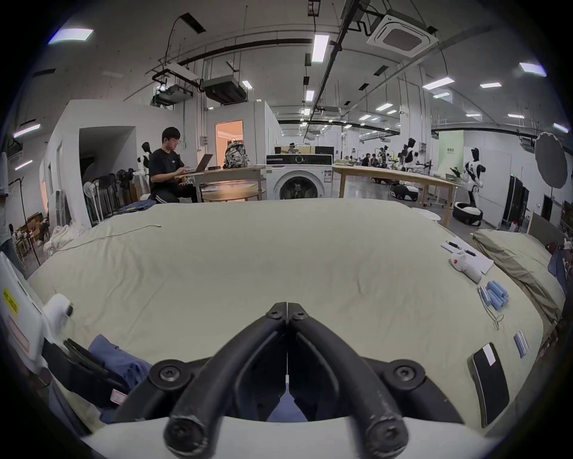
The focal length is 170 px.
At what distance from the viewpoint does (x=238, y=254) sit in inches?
17.80

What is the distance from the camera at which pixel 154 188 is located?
1.465 m

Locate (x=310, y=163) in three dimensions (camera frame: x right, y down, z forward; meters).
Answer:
(0.212, -0.578, 1.396)

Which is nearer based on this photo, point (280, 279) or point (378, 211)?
point (280, 279)

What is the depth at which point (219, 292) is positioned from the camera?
321 mm

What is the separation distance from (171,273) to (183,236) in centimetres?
22.4

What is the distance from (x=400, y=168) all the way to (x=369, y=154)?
120.29 inches

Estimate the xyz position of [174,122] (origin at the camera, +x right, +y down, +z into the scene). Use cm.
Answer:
(-408.2, -388.2, 447.8)

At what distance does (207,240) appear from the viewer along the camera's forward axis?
52.3cm

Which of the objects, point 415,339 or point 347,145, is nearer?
point 415,339

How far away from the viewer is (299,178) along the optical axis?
58.63 inches

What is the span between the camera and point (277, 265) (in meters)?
0.408

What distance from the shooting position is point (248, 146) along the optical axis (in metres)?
5.821

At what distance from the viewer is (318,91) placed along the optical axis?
217.64 inches

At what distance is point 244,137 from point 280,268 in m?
6.552

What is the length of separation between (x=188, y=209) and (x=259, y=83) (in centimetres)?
858.4

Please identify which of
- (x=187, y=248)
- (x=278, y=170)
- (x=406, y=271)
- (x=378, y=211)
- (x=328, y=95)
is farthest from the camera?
(x=328, y=95)

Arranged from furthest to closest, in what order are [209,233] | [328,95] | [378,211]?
[328,95], [378,211], [209,233]

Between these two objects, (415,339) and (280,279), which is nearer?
(415,339)

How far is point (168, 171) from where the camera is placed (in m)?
1.526

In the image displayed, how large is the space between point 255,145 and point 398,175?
18.448ft

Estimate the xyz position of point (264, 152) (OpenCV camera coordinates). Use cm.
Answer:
(-82.3, -288.3, 594.5)

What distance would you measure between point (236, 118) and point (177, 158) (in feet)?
16.080
